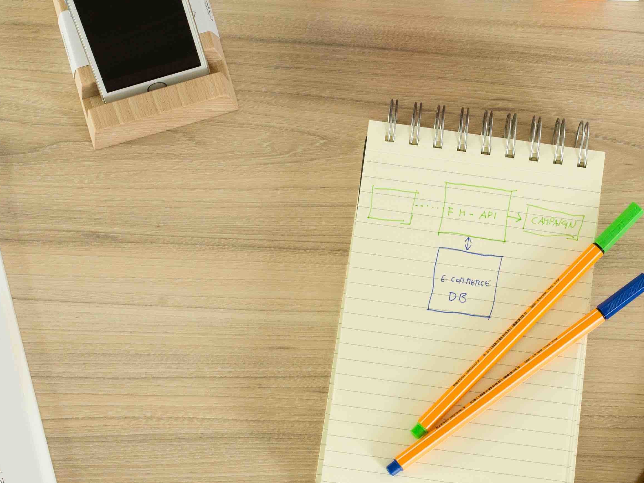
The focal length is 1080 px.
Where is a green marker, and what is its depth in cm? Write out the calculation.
Pixel: (528, 318)
Edge pixels: (412, 434), (640, 205)
Size in the image = √((640 - 412)² + (434 - 205)²) = 323 px
True size ≈ 16.7 cm
Distance from the camera = focal length × true size / size in the image = 1080 × 16.7 / 323 = 55.8 cm
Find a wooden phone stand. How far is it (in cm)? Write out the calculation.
Pixel: (154, 100)
Edge pixels: (79, 103), (226, 60)
Size in the image = √((226 - 79)² + (103 - 60)²) = 153 px
True size ≈ 8.0 cm
Distance from the camera = focal length × true size / size in the image = 1080 × 8.0 / 153 = 56.5 cm
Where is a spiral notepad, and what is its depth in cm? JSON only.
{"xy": [447, 311], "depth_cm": 56.4}
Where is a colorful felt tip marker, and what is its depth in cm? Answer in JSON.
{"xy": [525, 370], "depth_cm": 55.3}
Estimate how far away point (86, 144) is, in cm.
58.6
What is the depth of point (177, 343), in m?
0.575
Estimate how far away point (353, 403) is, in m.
0.554
